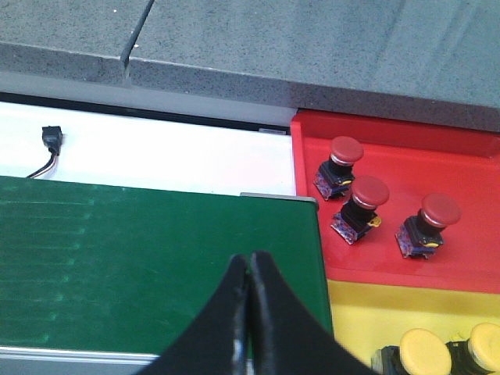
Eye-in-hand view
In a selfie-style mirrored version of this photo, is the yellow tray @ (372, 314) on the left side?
yes
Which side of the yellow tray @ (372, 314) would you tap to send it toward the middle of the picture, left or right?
right
